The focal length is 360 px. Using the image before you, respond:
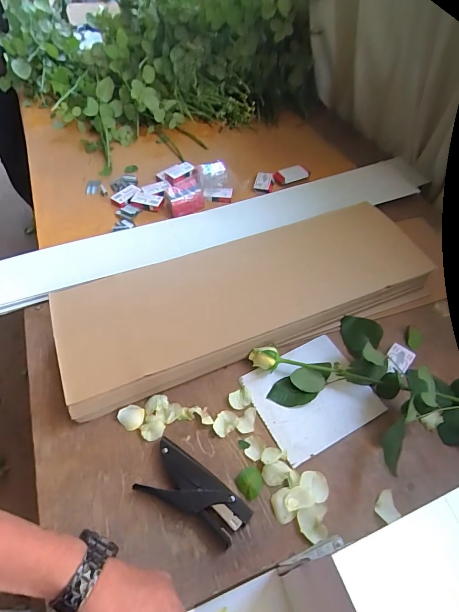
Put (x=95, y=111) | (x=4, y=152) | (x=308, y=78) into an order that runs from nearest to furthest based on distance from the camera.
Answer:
(x=95, y=111)
(x=308, y=78)
(x=4, y=152)

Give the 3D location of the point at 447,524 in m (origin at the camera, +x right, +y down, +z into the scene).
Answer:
(0.179, 0.179, 0.295)

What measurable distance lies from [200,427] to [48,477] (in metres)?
0.213

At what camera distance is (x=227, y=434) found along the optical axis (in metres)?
0.519

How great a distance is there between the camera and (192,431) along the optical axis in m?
0.525

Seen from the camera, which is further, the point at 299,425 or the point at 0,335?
the point at 0,335

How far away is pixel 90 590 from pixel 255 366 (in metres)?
0.349

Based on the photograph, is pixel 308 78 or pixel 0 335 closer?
pixel 308 78

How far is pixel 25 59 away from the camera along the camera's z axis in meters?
1.084

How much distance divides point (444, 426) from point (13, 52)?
4.831ft

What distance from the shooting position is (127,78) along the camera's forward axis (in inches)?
39.66

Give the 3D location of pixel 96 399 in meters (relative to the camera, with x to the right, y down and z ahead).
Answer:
(-0.187, 0.132, 0.504)

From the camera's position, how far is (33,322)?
2.120ft

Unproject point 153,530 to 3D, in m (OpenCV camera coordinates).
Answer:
(-0.095, 0.282, 0.451)

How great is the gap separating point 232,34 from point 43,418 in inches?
45.59

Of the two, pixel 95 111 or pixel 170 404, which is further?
pixel 95 111

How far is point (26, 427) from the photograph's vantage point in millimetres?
1279

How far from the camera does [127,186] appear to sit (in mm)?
858

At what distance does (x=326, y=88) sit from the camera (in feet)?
3.730

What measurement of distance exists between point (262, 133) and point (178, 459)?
0.953 meters

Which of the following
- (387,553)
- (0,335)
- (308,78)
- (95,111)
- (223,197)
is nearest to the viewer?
(387,553)

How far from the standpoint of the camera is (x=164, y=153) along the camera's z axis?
978 millimetres

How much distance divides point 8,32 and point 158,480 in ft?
5.216
